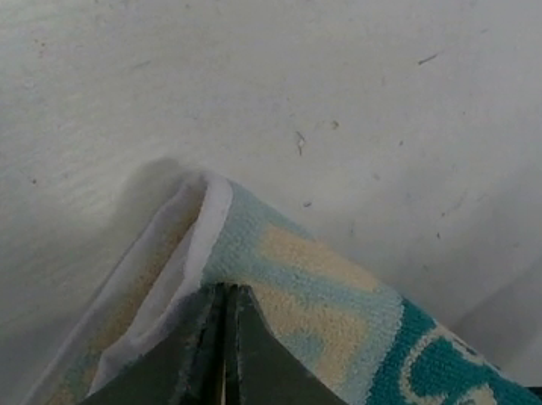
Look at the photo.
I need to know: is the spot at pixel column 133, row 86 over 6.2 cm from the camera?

Yes.

